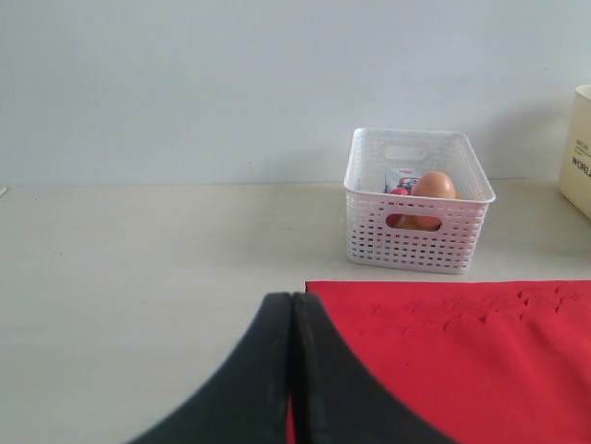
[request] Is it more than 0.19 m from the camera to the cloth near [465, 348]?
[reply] yep
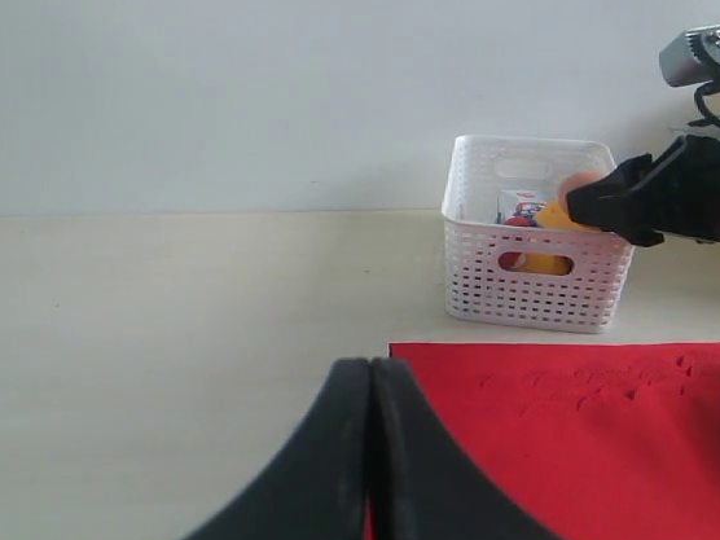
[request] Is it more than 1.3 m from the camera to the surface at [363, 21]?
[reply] nope
